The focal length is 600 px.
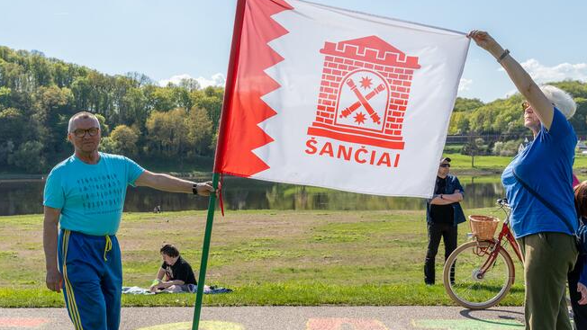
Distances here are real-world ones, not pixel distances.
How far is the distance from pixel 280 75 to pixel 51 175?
176 cm

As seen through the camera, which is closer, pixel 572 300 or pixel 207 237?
pixel 207 237

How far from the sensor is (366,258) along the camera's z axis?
45.5 feet

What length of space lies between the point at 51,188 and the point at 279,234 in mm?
15710

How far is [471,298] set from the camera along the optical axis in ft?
23.1

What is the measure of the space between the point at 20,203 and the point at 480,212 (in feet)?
106

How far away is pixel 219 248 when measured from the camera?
15882 mm

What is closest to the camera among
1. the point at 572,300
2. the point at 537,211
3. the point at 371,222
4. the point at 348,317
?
the point at 537,211

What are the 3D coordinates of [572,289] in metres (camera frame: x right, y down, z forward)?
(2.18, 0.98, 4.79)

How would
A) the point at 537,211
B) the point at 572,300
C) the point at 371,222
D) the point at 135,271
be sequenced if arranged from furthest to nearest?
the point at 371,222
the point at 135,271
the point at 572,300
the point at 537,211

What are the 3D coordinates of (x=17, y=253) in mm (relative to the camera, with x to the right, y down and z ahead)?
(-7046, 2252, 15065)

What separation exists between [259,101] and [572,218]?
2226 millimetres

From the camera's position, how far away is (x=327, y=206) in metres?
35.7

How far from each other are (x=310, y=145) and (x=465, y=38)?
1.36m

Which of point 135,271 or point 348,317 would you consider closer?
point 348,317

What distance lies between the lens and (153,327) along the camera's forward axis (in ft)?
19.8

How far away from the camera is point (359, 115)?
4.40 meters

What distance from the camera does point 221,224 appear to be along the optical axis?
23.2m

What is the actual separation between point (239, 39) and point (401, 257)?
1029 cm

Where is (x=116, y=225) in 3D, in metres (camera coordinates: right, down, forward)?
(-1.26, 0.43, 4.22)

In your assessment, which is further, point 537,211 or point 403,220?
point 403,220

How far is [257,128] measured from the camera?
4423mm

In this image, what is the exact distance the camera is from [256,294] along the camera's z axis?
7.36 m
